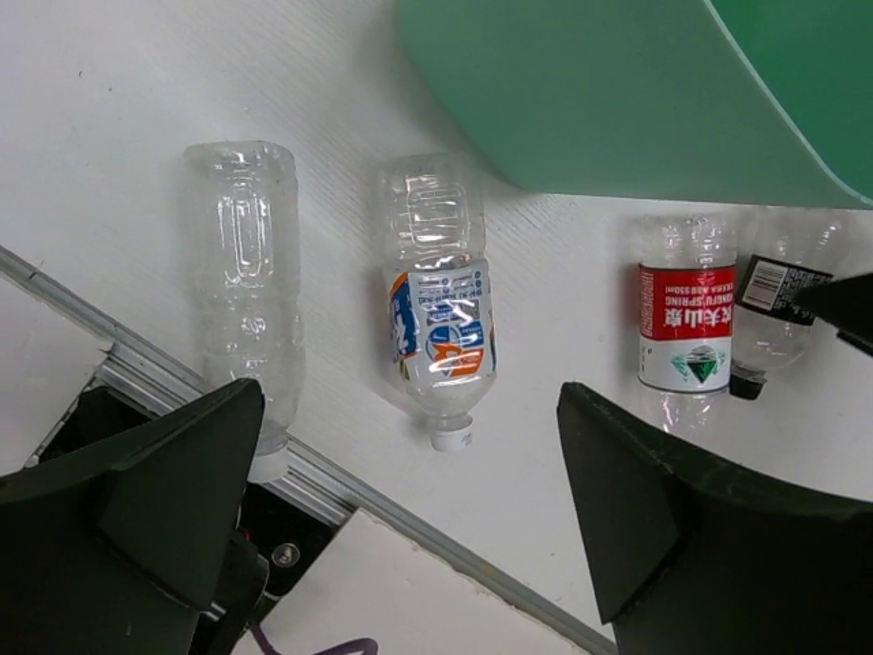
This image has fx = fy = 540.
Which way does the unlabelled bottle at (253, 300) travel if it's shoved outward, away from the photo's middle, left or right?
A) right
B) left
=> B)
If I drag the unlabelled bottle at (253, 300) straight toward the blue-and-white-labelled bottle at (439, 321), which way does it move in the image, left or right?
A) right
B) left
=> A)
